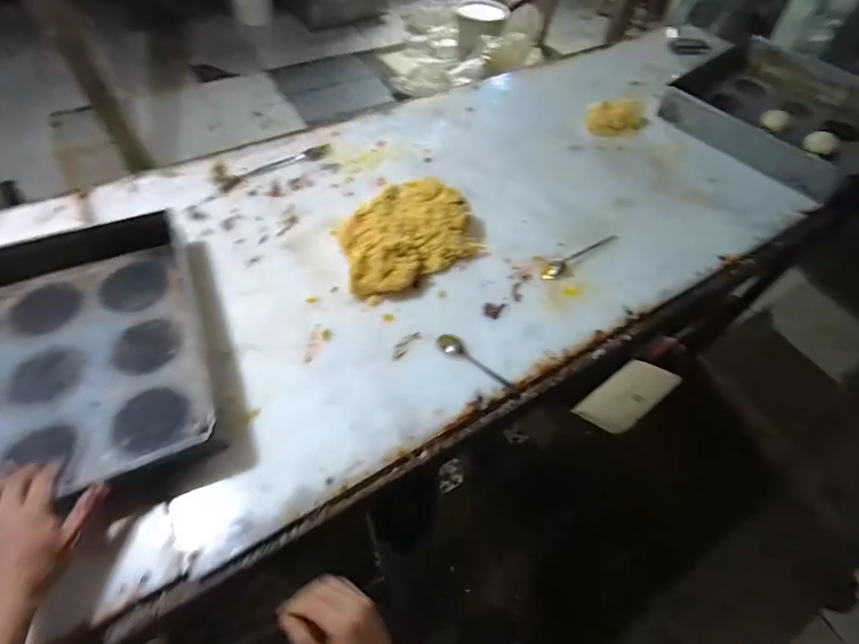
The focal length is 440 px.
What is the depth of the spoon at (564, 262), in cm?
76.0
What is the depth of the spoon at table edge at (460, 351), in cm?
61.7
